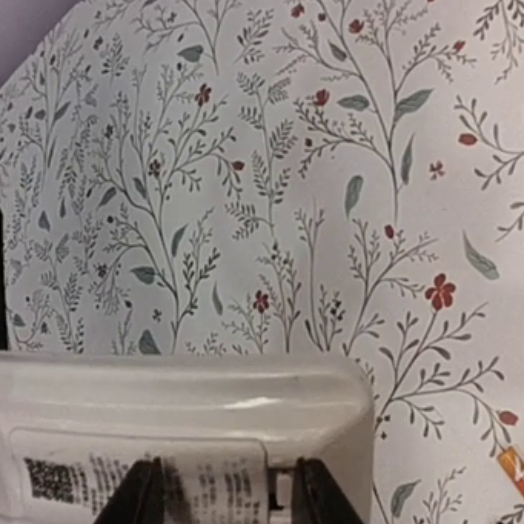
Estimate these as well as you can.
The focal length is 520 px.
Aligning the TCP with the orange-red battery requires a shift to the right.
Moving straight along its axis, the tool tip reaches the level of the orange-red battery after 83 mm.
